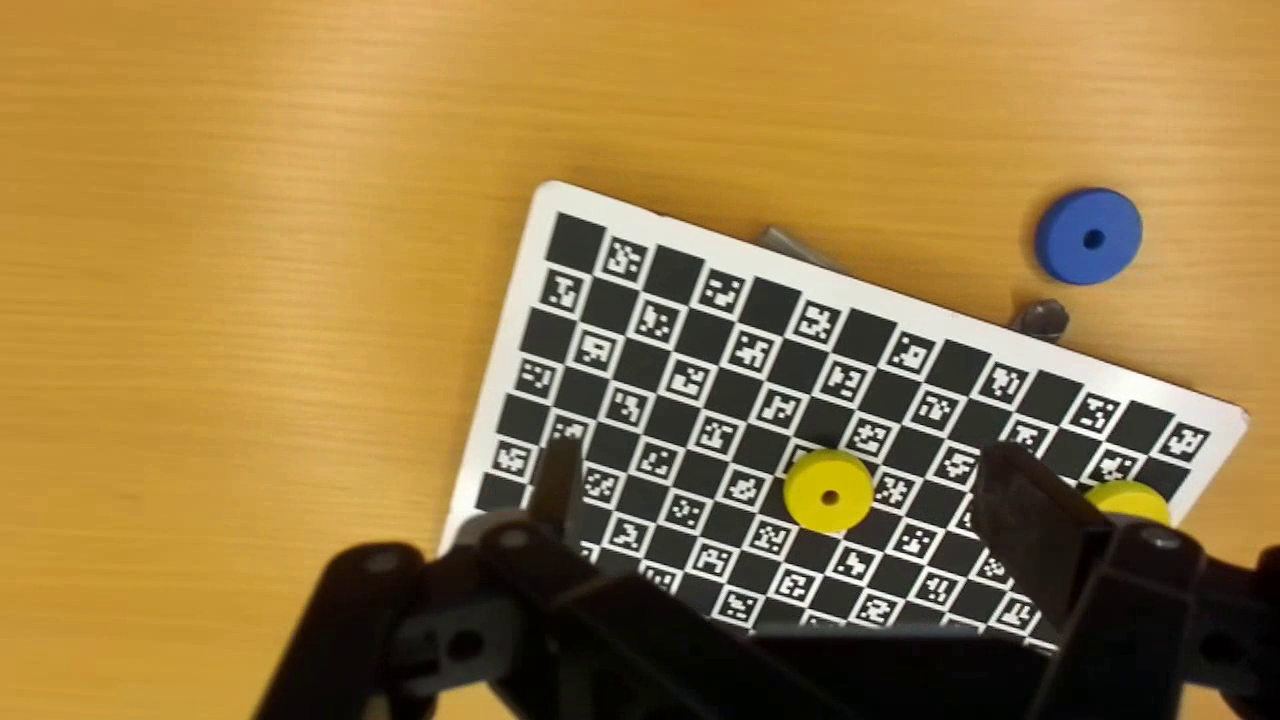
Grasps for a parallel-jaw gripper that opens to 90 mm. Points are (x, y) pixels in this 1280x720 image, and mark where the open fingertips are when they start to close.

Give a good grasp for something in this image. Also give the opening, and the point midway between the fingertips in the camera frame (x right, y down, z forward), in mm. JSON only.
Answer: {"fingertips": [[1000, 249], [1164, 239]], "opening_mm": 64, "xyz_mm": [176, -48, 295]}

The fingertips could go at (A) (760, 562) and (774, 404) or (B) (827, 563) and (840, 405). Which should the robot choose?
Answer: B

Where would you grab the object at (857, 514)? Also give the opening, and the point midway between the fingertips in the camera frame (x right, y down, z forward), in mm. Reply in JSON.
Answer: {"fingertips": [[762, 505], [895, 468]], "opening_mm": 58, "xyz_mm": [79, 53, 315]}

